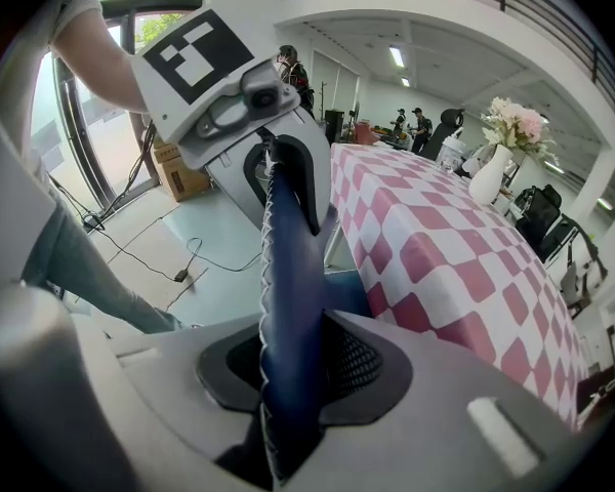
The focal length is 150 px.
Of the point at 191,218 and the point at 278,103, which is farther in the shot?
the point at 191,218

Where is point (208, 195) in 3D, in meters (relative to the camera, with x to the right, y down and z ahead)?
(-1.120, -0.563, 1.518)

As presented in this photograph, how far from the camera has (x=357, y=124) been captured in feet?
10.719

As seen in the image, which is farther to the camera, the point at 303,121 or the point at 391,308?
the point at 391,308

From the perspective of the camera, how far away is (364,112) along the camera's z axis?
396.8cm

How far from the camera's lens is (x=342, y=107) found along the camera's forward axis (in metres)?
3.586

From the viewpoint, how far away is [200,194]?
1.516 metres

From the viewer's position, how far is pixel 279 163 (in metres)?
0.149

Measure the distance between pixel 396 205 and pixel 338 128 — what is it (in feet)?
14.237

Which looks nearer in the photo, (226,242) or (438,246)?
(438,246)

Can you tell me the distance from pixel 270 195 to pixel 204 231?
52.37 inches

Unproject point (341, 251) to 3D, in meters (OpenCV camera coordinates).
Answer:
(0.253, 0.042, 1.122)

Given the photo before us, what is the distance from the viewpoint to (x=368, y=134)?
3.217m

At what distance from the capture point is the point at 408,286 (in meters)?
0.226

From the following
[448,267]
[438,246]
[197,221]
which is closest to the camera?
[448,267]

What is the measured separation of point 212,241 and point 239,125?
4.013 feet

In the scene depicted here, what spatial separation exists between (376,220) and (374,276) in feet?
0.421

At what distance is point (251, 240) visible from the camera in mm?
1154

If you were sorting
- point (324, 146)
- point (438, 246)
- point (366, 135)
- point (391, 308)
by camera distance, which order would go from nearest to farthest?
1. point (324, 146)
2. point (438, 246)
3. point (391, 308)
4. point (366, 135)

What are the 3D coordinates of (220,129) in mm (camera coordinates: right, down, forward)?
(-63, -83, 86)

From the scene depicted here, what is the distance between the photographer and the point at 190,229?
1.153m

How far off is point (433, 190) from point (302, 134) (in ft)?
1.330

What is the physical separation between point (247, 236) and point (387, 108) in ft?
19.602
